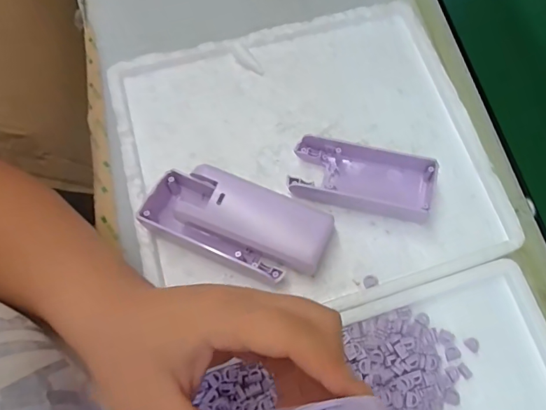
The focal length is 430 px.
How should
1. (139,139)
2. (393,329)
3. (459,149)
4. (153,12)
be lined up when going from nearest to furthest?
(393,329)
(459,149)
(139,139)
(153,12)

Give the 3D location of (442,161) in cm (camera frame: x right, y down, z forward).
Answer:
(13.7, -3.5, 32.7)

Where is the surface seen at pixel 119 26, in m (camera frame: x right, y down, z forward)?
(-0.156, -0.188, 0.491)

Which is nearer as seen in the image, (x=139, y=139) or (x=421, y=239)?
(x=421, y=239)

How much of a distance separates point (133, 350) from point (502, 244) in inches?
9.92

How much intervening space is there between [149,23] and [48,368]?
38.3 centimetres

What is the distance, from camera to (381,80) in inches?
14.50

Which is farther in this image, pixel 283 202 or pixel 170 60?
pixel 170 60

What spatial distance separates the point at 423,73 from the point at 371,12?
7.9 centimetres

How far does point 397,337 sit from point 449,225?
3.80 inches

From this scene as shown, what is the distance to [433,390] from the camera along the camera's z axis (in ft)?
0.874

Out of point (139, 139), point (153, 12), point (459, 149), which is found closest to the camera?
point (459, 149)

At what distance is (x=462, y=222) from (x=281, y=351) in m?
0.198

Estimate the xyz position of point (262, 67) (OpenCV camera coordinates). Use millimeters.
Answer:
(-7, -119, 382)

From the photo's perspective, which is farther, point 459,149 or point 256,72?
point 256,72

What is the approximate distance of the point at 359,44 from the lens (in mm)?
384

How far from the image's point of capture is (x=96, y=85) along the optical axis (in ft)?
1.375

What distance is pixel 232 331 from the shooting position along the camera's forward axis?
0.605 ft

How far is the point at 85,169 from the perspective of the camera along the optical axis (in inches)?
18.16

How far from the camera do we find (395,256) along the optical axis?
309mm

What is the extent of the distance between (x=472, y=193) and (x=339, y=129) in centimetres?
12.0

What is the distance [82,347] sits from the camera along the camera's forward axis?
0.213m

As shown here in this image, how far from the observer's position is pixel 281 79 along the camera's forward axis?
380mm
